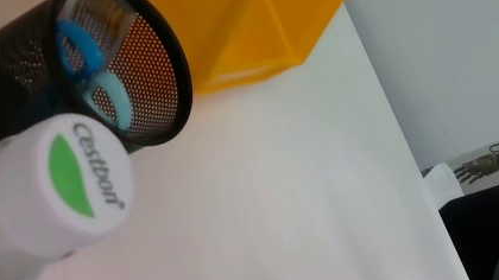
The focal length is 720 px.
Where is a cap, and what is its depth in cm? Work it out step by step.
Location: (57, 191)
Endpoints: (30, 127), (87, 245)
Span in the image = √((87 − 30)² + (245 − 127)²) = 131 px
Real span ≈ 3.1 cm
Distance from the camera = focal length × real span ÷ span in the image = 720 × 3.1 ÷ 131 = 17.0 cm
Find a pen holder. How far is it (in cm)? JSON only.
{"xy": [139, 96], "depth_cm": 36.8}
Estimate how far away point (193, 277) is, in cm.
45.7
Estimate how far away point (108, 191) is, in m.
0.181
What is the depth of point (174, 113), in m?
0.349
